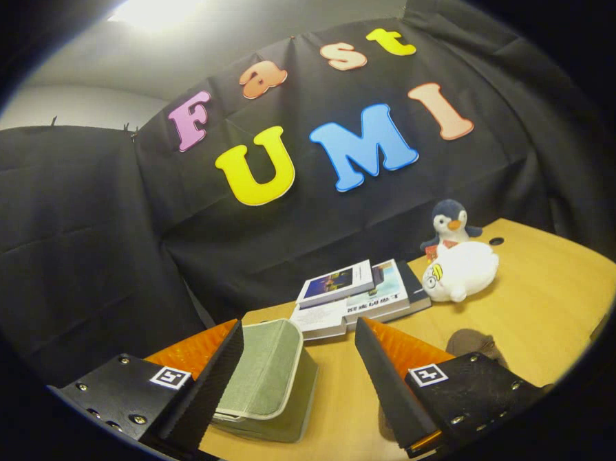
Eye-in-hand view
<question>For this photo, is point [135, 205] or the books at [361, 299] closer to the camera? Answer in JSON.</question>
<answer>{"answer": "books at [361, 299]"}</answer>
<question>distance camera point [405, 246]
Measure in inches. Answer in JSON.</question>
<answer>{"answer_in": 32.3}</answer>
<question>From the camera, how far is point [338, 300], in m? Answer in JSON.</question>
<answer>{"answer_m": 0.571}</answer>
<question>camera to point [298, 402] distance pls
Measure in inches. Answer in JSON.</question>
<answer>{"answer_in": 11.4}</answer>
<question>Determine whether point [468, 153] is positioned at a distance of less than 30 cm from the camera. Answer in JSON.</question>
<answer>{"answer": false}</answer>
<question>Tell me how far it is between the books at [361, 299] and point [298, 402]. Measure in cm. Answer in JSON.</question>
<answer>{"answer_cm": 32.2}</answer>
